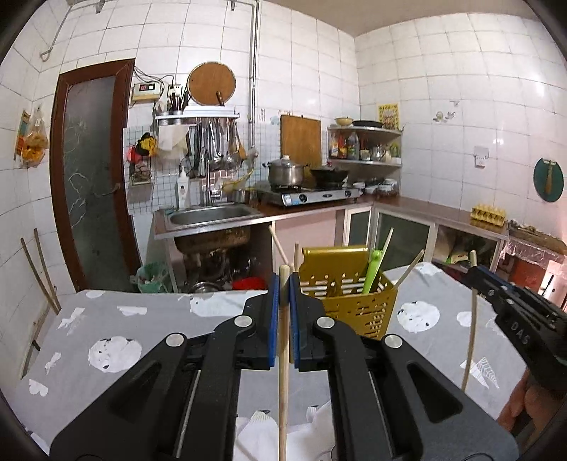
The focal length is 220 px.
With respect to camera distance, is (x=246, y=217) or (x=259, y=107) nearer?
(x=246, y=217)

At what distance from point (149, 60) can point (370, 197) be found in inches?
81.83

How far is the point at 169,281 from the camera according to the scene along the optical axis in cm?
113.7

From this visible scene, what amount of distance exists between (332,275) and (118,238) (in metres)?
1.517

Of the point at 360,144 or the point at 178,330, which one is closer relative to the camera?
the point at 178,330

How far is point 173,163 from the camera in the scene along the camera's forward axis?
4.283 feet

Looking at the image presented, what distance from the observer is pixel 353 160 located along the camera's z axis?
74.17 inches

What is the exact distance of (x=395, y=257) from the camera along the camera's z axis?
5.020 feet

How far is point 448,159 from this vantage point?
1.443 metres

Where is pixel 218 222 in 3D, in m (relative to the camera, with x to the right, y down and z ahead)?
(-0.313, -0.018, 1.019)

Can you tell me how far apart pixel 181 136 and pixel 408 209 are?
1581 millimetres

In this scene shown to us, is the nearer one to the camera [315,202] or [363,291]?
[363,291]

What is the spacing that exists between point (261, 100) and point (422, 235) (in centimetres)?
156.9

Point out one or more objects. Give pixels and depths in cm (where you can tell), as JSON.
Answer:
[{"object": "green utensil", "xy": [373, 269], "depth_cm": 32.0}, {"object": "counter", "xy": [439, 212]}, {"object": "sink", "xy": [212, 214], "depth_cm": 124.0}, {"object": "pot", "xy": [287, 174], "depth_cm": 136.1}, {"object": "wooden chopstick", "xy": [282, 372]}, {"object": "grey table", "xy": [117, 326], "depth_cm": 31.1}]

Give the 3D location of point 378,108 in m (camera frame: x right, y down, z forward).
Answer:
(1.006, -1.246, 1.929)

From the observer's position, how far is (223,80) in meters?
1.302

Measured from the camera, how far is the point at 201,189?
4.715 feet

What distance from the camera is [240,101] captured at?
1.437 metres
